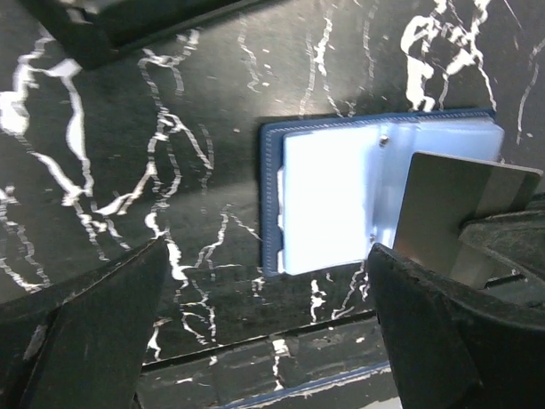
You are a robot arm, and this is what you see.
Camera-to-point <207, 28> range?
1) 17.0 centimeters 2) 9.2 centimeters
1
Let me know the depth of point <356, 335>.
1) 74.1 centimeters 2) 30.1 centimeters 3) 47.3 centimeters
2
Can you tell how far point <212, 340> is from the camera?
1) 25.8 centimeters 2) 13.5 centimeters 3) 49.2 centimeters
1
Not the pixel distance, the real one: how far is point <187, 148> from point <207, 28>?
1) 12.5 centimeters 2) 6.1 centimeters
2
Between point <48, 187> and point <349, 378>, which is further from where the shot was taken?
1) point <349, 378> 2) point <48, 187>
1
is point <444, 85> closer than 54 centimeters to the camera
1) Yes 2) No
1
